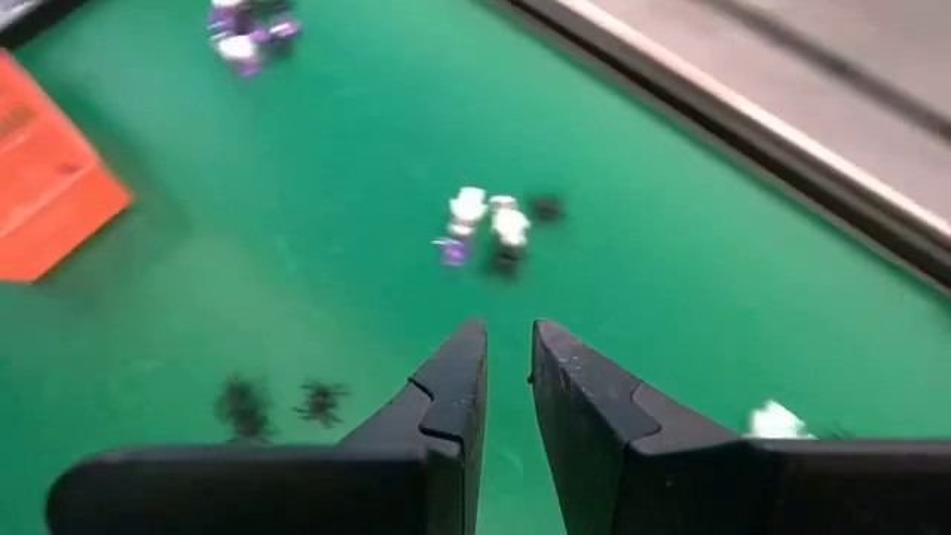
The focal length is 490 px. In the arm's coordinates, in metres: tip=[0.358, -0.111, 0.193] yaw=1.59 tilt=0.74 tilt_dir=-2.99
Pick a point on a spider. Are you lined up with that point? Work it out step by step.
Spider: at (318, 409)
Spot straight below the gripper: (527, 415)
Offset right in the picture ≈ -0.129 m
Offset up in the picture ≈ 0.004 m
Picture right, in the arm's axes = (cos(yaw), sin(yaw)) = (cos(1.59), sin(1.59)) = (-0.019, 1.000)
Picture up, in the arm's axes = (-sin(yaw), cos(yaw)) = (-1.000, -0.019)
Move = offset right × picture right + offset up × picture up = -0.129 × (-0.019, 1.000) + 0.004 × (-1.000, -0.019) = (-0.002, -0.129) m
New position = tip + move = (0.358, -0.111) + (-0.002, -0.129) = (0.356, -0.240) m
Length of the move = √((-0.002)² + (-0.129)²) = 0.129 m
Lined up (within 0.02 m)? 0.129 ≥ 0.02, so no
